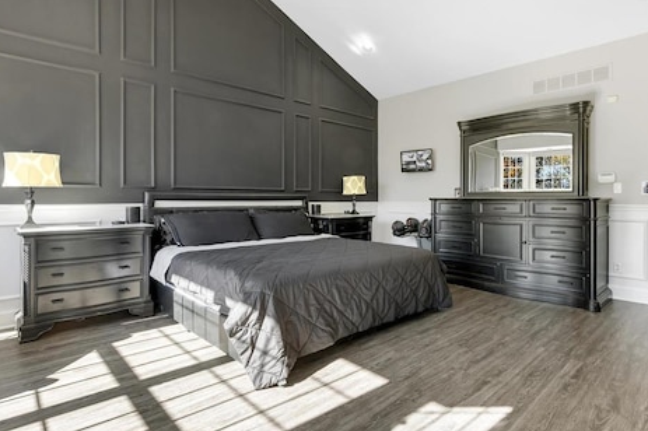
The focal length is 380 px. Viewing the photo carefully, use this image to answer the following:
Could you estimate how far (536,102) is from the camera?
451 cm

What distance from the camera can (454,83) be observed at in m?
5.34

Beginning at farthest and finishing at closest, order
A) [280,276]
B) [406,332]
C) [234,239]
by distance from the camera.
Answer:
[234,239], [406,332], [280,276]

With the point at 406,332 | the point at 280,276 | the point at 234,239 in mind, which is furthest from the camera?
the point at 234,239

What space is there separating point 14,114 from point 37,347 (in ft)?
6.51

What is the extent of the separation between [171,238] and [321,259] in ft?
5.68

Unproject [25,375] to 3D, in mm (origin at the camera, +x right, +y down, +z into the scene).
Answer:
(-1847, 991, 2521)

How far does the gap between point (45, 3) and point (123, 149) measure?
1.41 m

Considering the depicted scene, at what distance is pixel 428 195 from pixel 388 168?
0.93 m

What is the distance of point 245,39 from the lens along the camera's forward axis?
482 centimetres

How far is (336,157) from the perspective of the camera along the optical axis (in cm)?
589

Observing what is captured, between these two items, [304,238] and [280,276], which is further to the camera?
[304,238]

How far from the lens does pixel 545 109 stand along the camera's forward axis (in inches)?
168

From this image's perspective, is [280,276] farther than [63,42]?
No

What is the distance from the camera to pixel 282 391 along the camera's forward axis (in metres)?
2.26

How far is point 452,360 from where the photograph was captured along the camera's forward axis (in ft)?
8.45

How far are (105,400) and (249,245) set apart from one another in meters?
1.82

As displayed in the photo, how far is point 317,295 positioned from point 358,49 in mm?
4032

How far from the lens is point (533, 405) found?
6.58 ft

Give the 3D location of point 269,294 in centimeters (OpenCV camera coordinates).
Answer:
(-33, 49, 241)

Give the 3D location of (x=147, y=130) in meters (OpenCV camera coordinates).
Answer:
(-1.87, -0.91, 4.13)

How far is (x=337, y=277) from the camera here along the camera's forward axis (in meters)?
2.80

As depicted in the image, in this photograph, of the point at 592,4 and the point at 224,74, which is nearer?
the point at 592,4
